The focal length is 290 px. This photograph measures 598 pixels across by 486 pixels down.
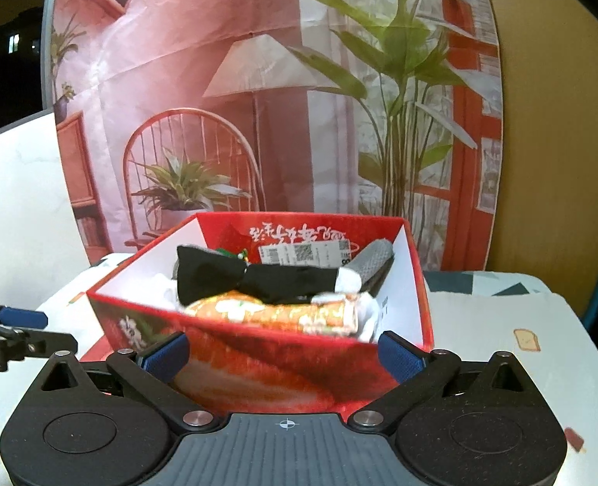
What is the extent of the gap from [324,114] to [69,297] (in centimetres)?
64.7

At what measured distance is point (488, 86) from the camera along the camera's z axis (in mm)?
414

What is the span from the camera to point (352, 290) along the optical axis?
276mm

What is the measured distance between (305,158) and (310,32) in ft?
0.892

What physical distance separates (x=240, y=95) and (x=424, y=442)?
0.638 meters

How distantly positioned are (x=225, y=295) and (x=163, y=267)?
0.120m

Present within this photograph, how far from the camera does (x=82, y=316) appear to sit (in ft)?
1.312

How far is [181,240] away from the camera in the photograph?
0.395m

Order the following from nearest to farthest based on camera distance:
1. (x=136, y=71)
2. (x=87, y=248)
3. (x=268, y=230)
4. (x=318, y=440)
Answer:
(x=318, y=440)
(x=268, y=230)
(x=136, y=71)
(x=87, y=248)

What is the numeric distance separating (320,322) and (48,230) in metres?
1.260

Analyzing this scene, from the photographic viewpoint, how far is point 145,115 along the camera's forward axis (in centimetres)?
61.1

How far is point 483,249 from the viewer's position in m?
0.542

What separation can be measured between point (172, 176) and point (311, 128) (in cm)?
36.6

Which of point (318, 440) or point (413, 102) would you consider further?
point (413, 102)

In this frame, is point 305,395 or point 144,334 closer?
point 305,395

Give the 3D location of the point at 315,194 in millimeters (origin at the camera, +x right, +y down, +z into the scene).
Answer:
(36, -104, 614)

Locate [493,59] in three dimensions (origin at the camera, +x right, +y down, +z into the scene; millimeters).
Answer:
(383, -368, 385)

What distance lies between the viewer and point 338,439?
0.048 metres

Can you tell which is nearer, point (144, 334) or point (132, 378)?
point (132, 378)

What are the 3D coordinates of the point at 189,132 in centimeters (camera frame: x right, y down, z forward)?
(-25.3, -26.4, 61.2)

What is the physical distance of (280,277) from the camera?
0.300 metres

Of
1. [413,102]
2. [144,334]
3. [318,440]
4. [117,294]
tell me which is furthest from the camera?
[413,102]

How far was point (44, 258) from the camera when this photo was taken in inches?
34.87
